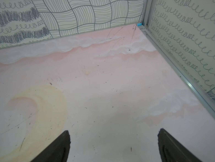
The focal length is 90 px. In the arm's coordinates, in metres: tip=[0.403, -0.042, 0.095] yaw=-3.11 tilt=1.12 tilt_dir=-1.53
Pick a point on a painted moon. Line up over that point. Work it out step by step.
Painted moon: pixel (50, 103)
Where the gripper would land: (114, 143)
Error right in the picture ≈ -0.137 m
Error up in the picture ≈ 0.068 m
Picture right, in the arm's axes = (cos(yaw), sin(yaw)) = (cos(-3.11), sin(-3.11)) = (-1.000, -0.032)
Picture up, in the arm's axes = (-sin(yaw), cos(yaw)) = (0.032, -1.000)
Move = error right × picture right + error up × picture up = -0.137 × (-1.000, -0.032) + 0.068 × (0.032, -1.000) = (0.139, -0.064) m
New position = tip + move = (0.403, -0.042) + (0.139, -0.064) = (0.542, -0.106) m
Length of the move = √(0.139² + (-0.064)²) = 0.153 m
Lined up already (within 0.02 m)? 0.153 ≥ 0.02, so no
